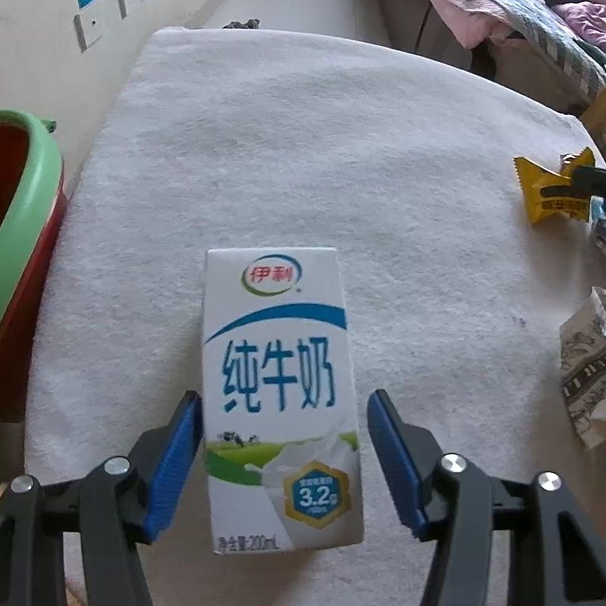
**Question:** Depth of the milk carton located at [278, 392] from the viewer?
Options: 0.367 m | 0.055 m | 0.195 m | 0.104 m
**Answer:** 0.104 m

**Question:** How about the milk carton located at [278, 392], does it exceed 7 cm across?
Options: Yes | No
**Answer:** No

